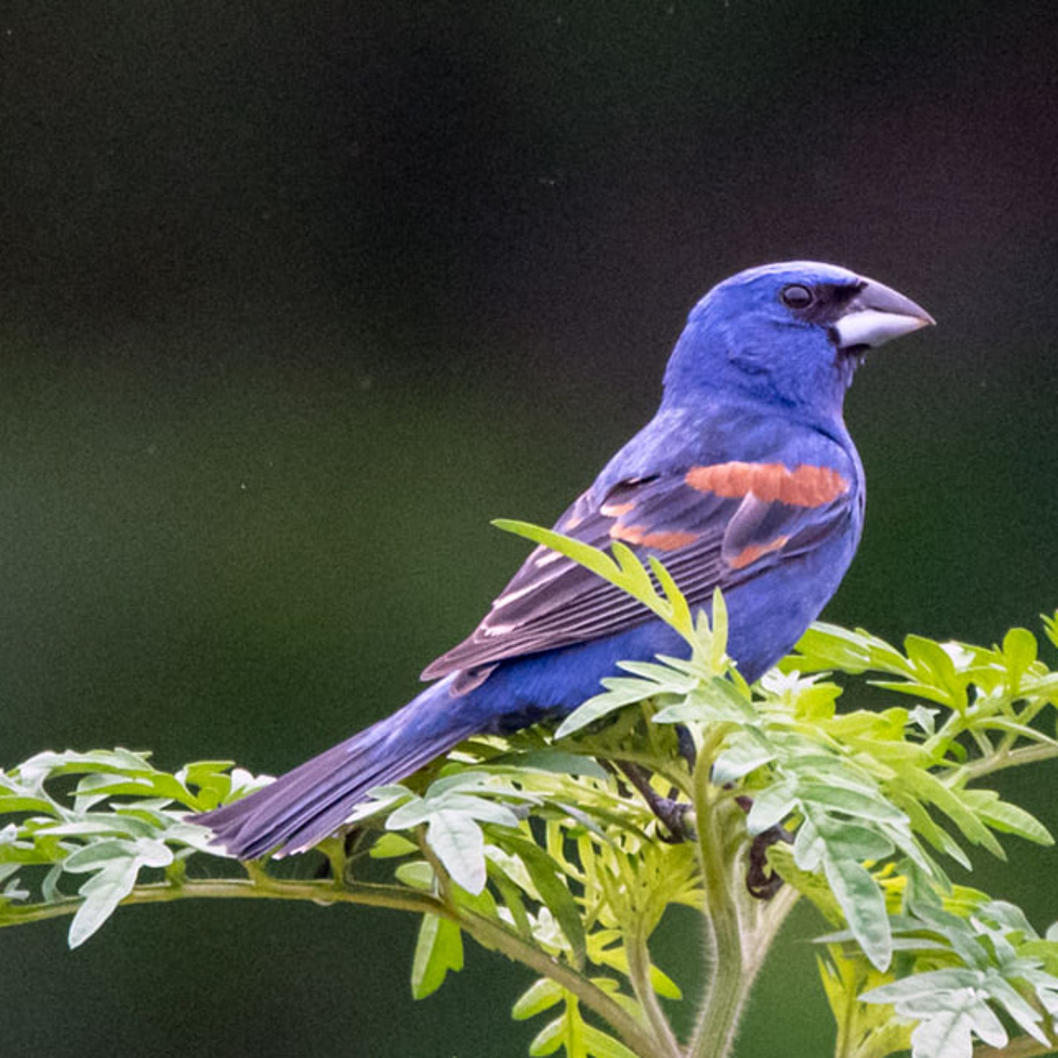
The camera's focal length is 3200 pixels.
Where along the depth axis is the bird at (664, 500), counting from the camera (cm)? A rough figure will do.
It's about 51 cm away.
